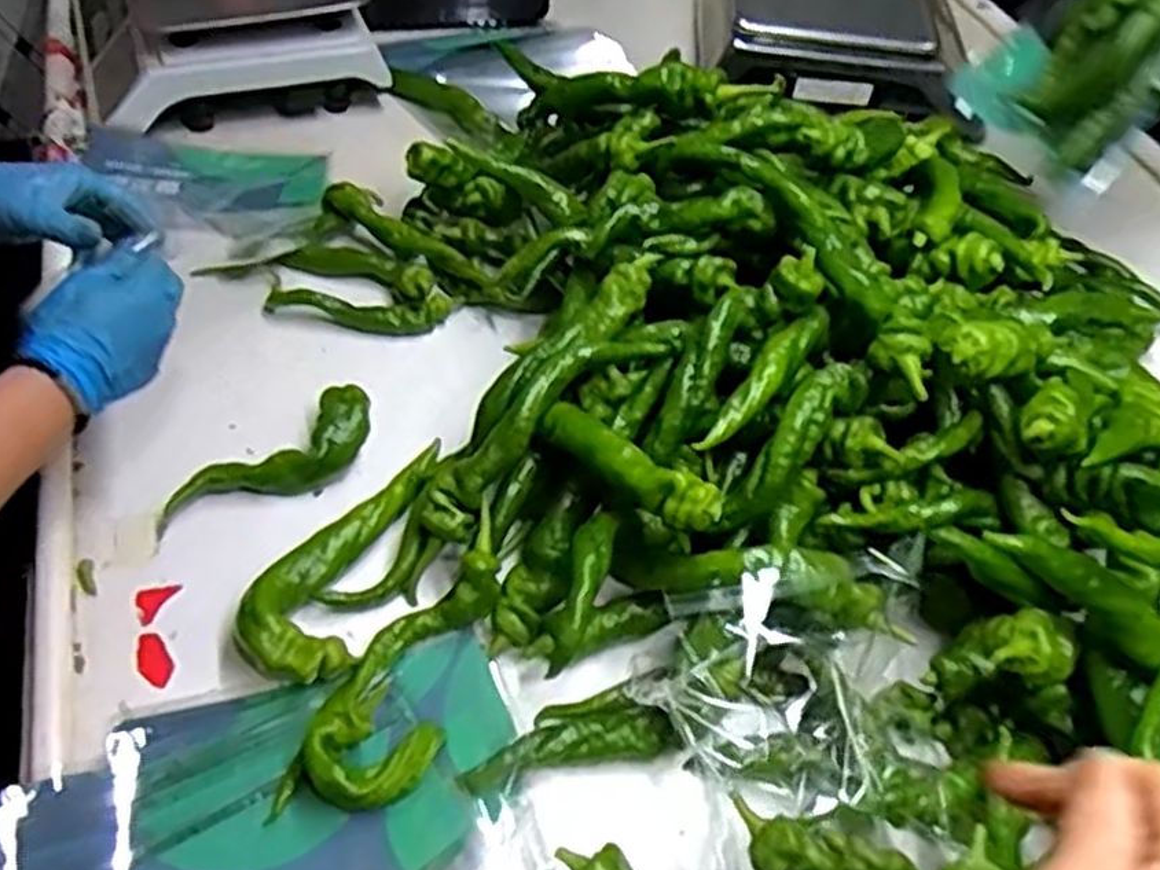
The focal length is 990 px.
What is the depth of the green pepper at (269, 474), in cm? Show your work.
Opposite edges: (157, 538), (371, 402)
Actual span ~ 19.2 cm
Span in pixels = sqrt((371 - 157)**2 + (538 - 402)**2) = 254 px
Distance = focal length * actual span / span in pixels = 990 * 19.2 / 254 = 74.8 cm
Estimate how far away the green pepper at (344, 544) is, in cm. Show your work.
Opposite edges: (433, 443), (333, 675)
Actual span ~ 17.9 cm
Span in pixels = sqrt((433 - 333)**2 + (675 - 443)**2) = 253 px
Distance = focal length * actual span / span in pixels = 990 * 17.9 / 253 = 70.0 cm
